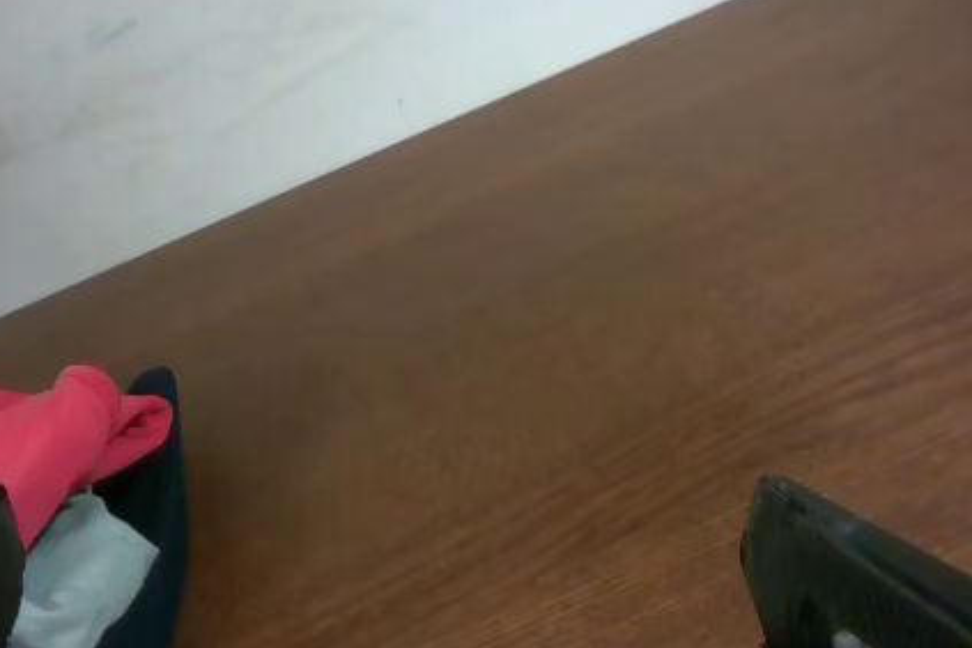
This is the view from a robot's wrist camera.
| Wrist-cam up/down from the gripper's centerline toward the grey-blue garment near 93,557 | Down |
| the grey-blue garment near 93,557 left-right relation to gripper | Left |
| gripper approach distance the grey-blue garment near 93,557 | 10.0 centimetres |
